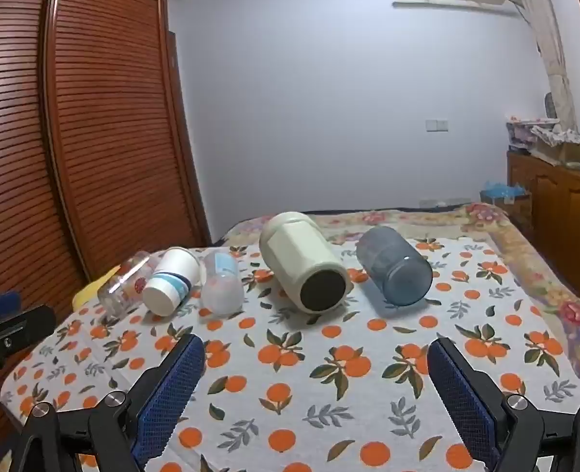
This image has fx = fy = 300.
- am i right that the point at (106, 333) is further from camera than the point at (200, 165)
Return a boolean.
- False
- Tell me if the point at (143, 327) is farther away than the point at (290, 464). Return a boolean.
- True
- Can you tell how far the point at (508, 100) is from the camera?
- 164 centimeters
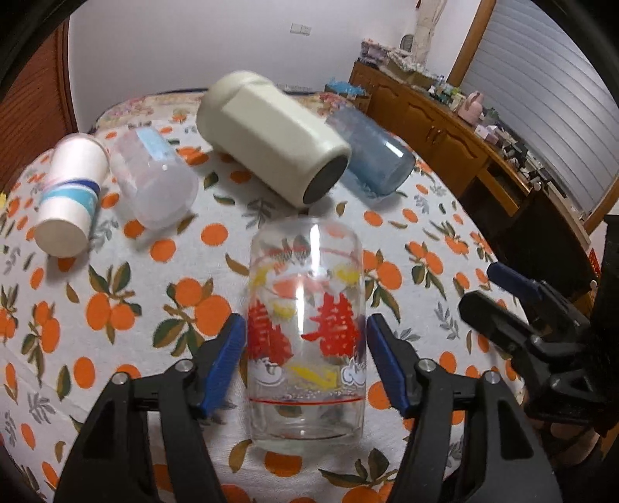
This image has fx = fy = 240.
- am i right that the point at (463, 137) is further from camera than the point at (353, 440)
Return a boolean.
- True
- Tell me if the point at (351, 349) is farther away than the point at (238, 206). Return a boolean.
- False
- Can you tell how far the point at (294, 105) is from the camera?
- 17 centimeters
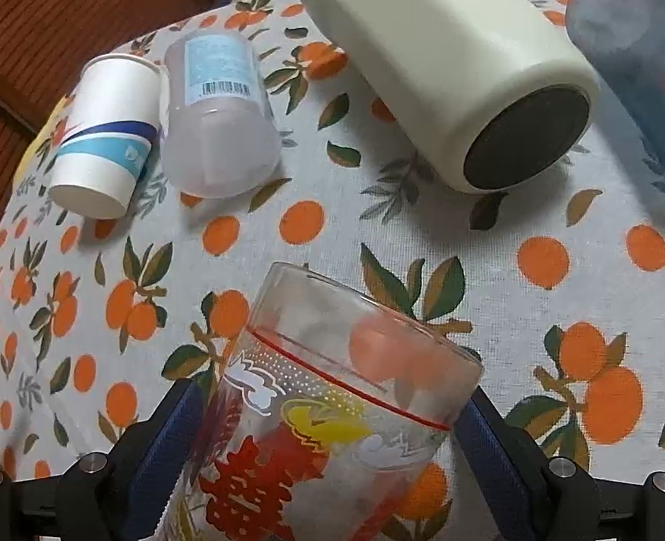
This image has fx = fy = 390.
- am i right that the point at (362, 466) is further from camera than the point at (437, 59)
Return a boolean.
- False
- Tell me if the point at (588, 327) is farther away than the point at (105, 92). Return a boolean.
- False
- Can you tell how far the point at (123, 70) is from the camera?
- 18 centimeters
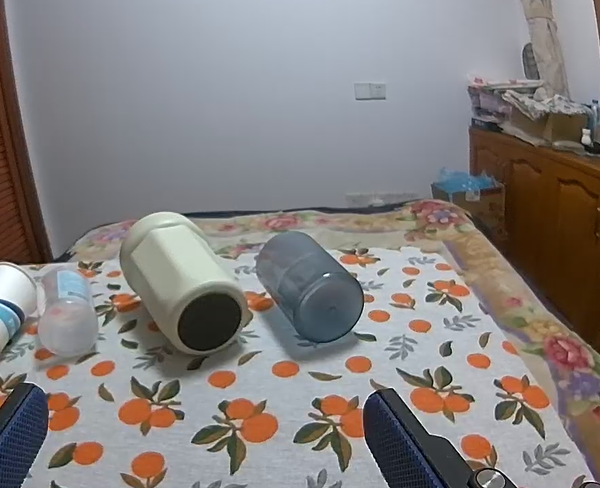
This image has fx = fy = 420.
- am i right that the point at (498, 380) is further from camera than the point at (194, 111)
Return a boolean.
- False
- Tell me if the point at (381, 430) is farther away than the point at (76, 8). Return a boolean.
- False
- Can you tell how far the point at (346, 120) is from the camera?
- 218 centimeters
